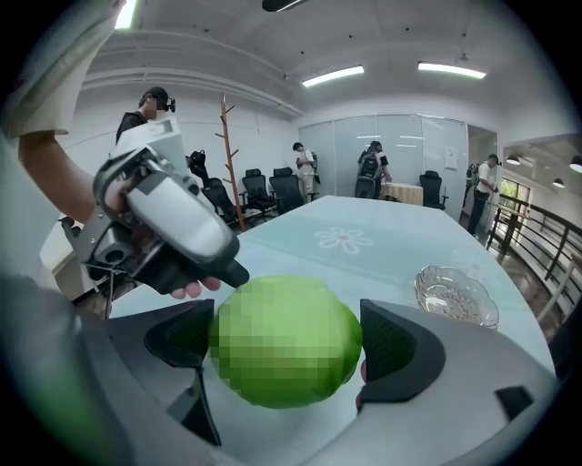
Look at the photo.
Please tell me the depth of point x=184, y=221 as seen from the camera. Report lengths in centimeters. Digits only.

6

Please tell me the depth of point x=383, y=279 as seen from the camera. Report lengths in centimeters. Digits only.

21

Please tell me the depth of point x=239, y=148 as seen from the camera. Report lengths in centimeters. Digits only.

254

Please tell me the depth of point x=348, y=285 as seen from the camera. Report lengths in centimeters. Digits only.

21

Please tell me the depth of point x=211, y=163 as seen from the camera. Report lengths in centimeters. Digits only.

220

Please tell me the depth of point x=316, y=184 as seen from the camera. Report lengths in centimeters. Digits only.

366

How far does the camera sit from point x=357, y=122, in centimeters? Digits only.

257

